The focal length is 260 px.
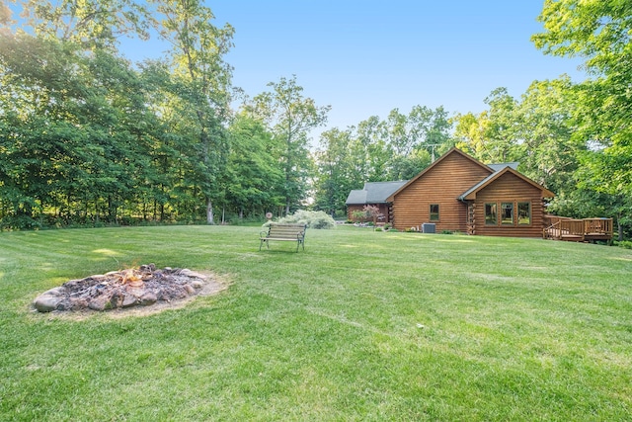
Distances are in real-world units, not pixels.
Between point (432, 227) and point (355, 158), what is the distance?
30.4 metres

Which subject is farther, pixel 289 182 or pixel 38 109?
pixel 289 182

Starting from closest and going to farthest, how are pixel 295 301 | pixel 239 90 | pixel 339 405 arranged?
pixel 339 405 → pixel 295 301 → pixel 239 90

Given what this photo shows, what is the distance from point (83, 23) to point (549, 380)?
1217 inches

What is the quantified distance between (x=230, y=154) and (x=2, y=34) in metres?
15.8

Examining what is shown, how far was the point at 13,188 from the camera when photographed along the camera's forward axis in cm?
1448

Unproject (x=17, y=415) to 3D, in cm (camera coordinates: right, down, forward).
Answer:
(-224, 153, 199)

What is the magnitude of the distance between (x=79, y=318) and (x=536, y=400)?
5.27m

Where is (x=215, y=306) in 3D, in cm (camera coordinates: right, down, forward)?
(-153, 147, 405)

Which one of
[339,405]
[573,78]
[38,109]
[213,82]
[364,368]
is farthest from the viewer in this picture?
[213,82]

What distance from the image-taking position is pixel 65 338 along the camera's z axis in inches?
123

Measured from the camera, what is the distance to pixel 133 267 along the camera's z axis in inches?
226

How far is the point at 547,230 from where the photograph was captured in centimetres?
1564

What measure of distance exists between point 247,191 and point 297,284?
23.7 meters

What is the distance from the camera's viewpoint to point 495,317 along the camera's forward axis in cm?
365

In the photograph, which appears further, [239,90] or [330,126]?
[330,126]

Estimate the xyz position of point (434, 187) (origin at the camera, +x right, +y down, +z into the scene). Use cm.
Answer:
(875, -176, 1962)

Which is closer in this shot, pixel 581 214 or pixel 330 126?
pixel 581 214

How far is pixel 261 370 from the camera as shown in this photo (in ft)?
8.31

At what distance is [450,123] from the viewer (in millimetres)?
49562

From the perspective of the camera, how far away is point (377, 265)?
6875 millimetres

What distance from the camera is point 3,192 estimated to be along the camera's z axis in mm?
14086

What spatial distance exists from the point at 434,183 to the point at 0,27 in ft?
95.2
